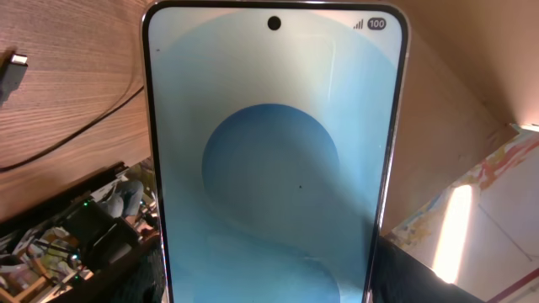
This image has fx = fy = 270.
[request] Compute the distance along the gripper's forward axis from the finger tips to the black connector at pixel (13, 66). [inches] A rough figure will do.
[reply] 5
[request] Fingertips: closer than 4 inches to the phone at pixel (274, 74)? Return a boolean.
[reply] true
[request] What translation, sideways and vertical only, points the jaws at the black connector at pixel (13, 66), in inches? A rough figure will do. Use signs: + is left and up.
[reply] (7, 2)
